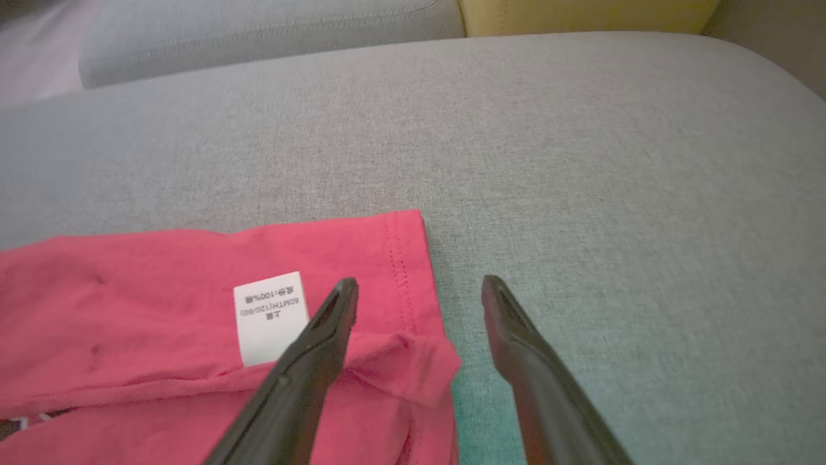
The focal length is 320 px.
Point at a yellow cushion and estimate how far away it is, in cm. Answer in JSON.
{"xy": [580, 16], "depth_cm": 33.9}
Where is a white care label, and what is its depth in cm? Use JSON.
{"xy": [270, 317], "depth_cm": 14.8}
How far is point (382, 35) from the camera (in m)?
0.406
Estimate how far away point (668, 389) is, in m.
0.129
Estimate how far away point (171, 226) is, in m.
0.195
